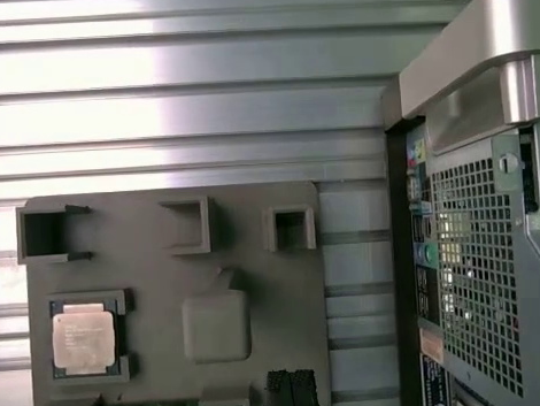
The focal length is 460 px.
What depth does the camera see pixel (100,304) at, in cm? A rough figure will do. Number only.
32
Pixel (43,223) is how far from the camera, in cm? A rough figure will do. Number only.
32
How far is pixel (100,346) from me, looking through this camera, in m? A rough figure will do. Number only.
0.31
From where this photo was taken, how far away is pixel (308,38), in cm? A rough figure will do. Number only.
35
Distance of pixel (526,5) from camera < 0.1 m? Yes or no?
No.
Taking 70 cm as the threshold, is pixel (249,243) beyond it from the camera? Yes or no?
No.
